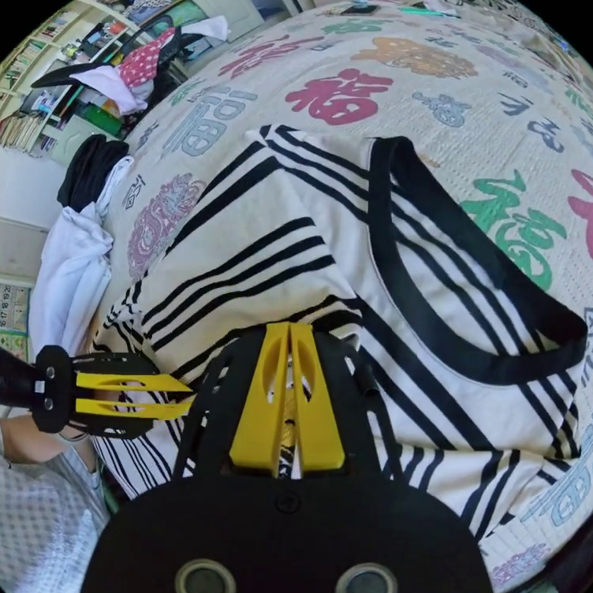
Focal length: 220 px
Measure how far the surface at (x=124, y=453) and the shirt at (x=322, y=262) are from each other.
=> approximately 38.6 centimetres
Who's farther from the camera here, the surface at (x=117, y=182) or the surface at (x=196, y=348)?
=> the surface at (x=117, y=182)
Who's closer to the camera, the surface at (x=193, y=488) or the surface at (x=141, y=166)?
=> the surface at (x=193, y=488)
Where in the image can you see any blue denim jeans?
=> not in this picture
